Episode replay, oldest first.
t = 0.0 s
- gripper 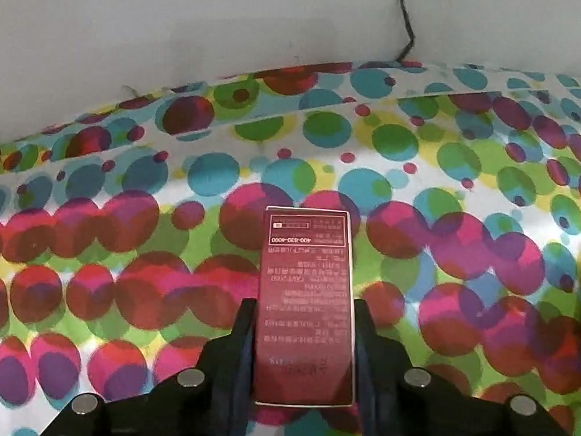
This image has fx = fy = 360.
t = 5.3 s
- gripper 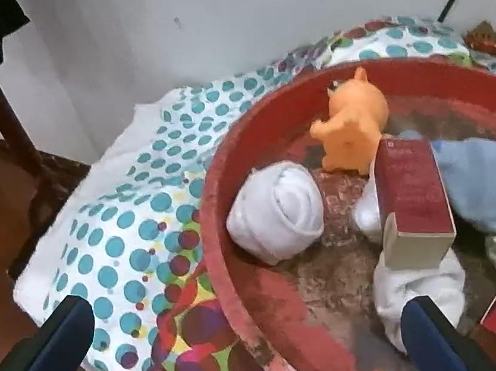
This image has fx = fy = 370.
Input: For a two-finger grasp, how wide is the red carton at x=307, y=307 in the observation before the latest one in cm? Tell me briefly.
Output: Approximately 2.6cm.
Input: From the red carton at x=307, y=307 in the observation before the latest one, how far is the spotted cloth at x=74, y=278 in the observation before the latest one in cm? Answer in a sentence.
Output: That's roughly 10.9cm.
